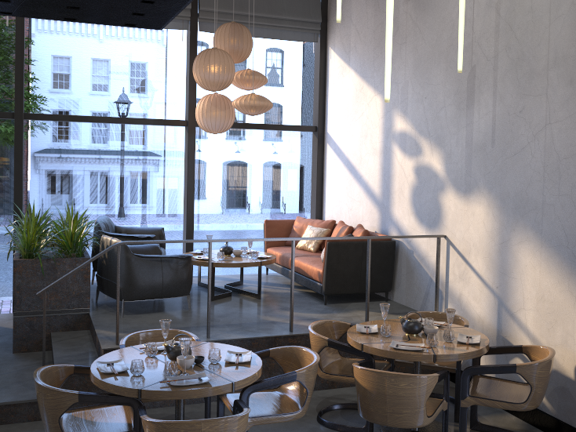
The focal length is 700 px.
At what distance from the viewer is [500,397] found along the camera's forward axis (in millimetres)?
5026

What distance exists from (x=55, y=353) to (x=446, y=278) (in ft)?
12.1

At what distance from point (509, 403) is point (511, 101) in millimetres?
2504

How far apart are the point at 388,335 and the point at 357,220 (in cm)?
344

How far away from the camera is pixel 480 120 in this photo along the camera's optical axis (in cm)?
625

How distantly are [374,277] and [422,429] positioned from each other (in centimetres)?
238

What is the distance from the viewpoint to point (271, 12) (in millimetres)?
9214

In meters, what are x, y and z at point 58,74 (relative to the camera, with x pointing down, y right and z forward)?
(-4.98, -8.07, 24.60)

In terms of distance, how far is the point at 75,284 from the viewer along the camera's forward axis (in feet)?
22.8

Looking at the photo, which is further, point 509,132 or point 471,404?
point 509,132

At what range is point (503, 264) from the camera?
5.98 m

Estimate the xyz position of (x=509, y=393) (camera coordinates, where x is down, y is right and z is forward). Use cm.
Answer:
(130, 162, 510)

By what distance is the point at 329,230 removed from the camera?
885 centimetres

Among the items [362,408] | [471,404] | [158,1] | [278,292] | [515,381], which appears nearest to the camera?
[158,1]

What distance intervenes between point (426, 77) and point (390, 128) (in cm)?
91

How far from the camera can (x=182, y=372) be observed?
174 inches

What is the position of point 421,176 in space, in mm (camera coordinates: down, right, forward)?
(-420, 1397, 7250)

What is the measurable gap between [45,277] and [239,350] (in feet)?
9.12

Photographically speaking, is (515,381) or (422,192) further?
(422,192)

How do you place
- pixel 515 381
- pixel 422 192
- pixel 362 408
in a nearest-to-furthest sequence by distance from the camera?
1. pixel 362 408
2. pixel 515 381
3. pixel 422 192

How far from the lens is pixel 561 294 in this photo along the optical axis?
5316 mm

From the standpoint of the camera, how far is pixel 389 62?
4.58 metres

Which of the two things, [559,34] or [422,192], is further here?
[422,192]
